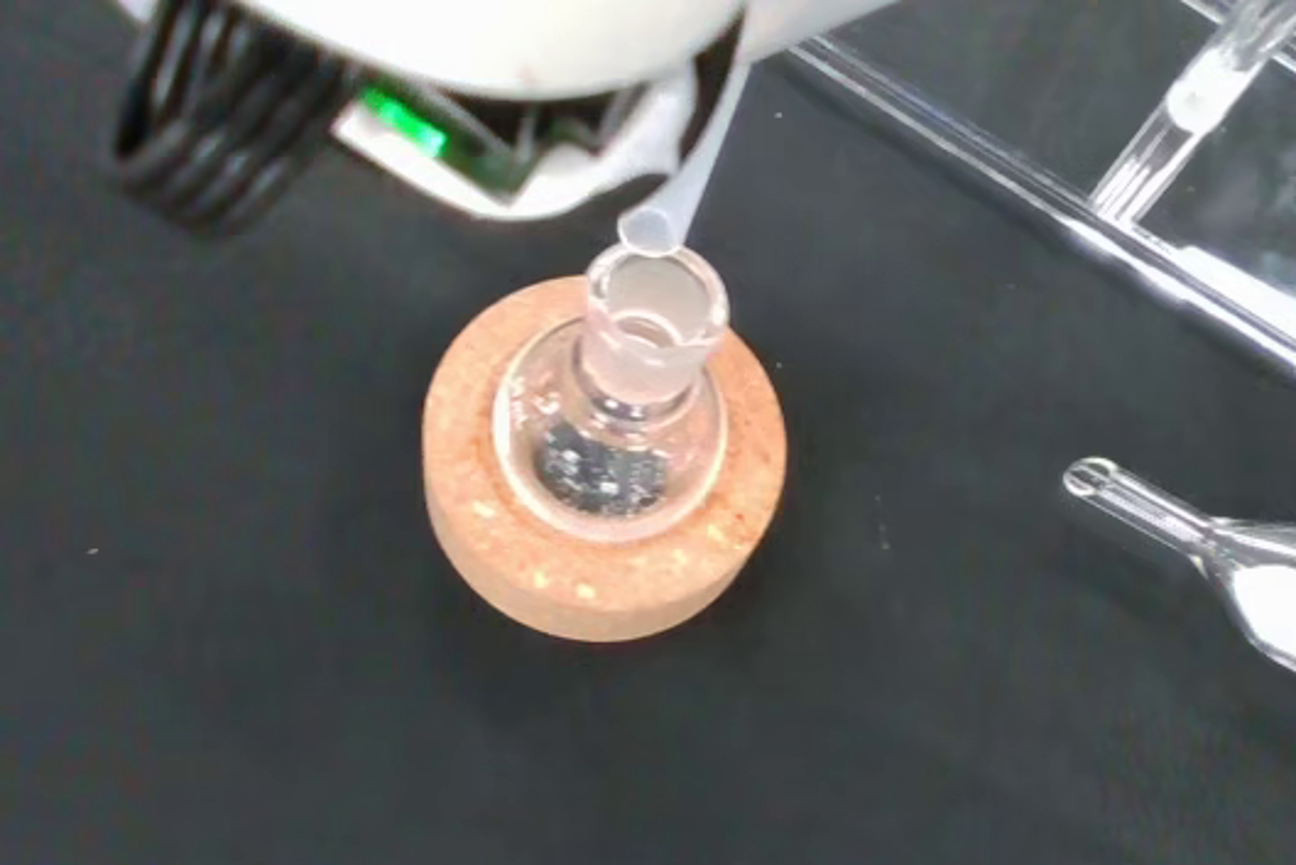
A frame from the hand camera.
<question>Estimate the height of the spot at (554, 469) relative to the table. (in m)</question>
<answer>Its height is 0.032 metres.</answer>
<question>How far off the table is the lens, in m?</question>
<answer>It's 0.332 metres up.</answer>
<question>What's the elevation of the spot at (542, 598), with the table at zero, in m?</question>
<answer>Its height is 0.022 metres.</answer>
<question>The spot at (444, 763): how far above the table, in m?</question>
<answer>Its height is 0.000 metres.</answer>
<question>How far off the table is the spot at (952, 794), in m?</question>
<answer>It's 0.000 metres up.</answer>
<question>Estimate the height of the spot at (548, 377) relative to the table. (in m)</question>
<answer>It's 0.043 metres up.</answer>
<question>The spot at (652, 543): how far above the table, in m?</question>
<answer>Its height is 0.026 metres.</answer>
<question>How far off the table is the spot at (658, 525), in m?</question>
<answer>Its height is 0.027 metres.</answer>
